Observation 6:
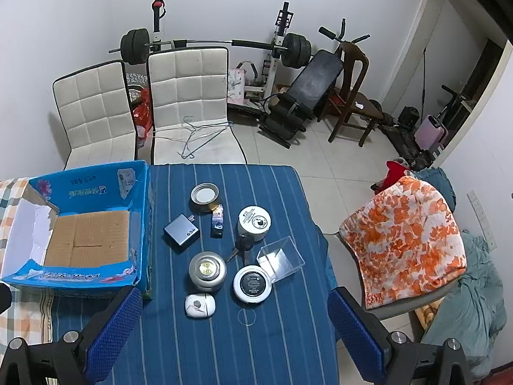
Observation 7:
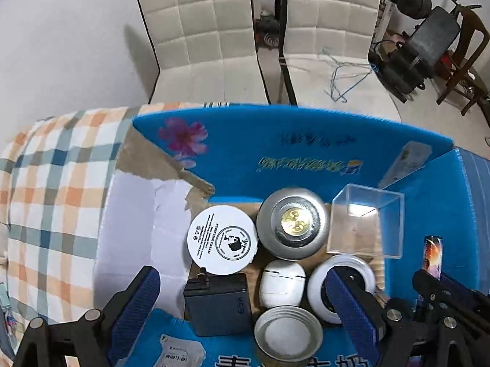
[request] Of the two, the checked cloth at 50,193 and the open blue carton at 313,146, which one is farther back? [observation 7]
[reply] The checked cloth
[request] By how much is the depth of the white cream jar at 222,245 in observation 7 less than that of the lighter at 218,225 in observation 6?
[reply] 274 millimetres
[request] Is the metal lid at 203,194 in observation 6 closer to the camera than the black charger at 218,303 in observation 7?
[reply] No
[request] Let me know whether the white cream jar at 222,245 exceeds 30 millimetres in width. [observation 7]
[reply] Yes
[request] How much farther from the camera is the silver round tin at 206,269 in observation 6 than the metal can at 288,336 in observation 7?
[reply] 217 millimetres
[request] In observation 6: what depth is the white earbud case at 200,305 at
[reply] Roughly 383 millimetres
